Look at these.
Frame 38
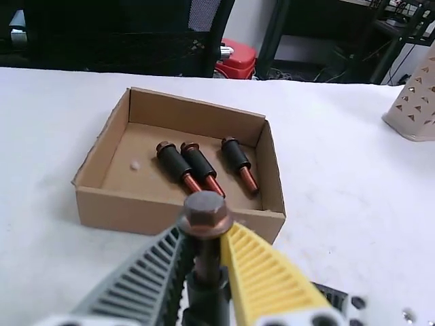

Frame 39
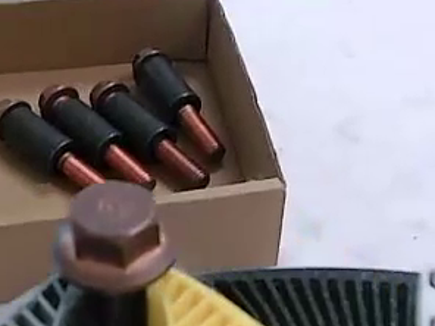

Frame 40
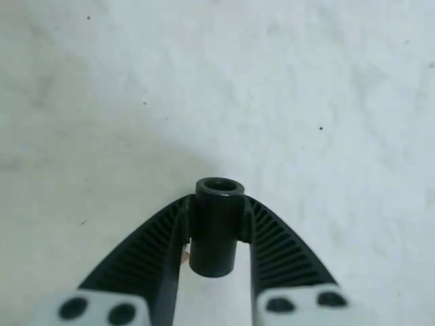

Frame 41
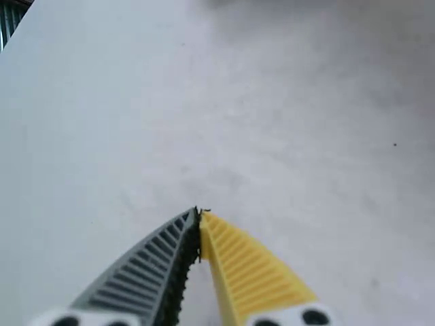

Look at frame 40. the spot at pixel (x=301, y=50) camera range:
12.6 cm
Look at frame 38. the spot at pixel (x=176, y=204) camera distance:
23.3 cm
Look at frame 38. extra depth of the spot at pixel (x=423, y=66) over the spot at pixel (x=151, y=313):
38.6 cm
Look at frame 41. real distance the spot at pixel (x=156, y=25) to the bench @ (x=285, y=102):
10.7 cm
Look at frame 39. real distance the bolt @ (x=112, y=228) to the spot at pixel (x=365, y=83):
28.5 cm
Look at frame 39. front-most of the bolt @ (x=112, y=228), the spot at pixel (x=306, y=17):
The bolt @ (x=112, y=228)
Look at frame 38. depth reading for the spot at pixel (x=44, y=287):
21.2 cm
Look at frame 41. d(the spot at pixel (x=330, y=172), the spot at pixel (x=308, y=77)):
5.9 cm
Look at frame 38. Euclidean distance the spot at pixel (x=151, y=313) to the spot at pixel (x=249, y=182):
25.0 cm
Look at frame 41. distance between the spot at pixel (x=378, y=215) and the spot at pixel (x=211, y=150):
9.5 cm
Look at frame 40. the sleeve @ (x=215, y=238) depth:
11.8 cm
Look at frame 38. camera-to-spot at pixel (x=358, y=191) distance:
35.7 cm
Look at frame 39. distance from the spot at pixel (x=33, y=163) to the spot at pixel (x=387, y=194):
17.1 cm
